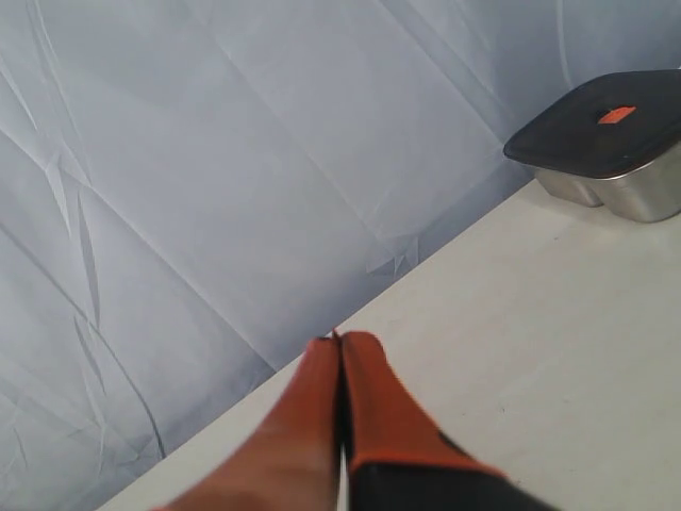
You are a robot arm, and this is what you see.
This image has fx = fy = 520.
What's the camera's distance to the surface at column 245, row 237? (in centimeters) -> 70.7 cm
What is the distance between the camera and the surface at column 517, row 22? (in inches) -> 26.6 in
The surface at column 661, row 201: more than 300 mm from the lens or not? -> yes
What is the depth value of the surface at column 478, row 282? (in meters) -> 0.585 m
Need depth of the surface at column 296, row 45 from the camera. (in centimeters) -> 64.1 cm
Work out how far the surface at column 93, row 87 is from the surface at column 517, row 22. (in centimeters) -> 52.9 cm
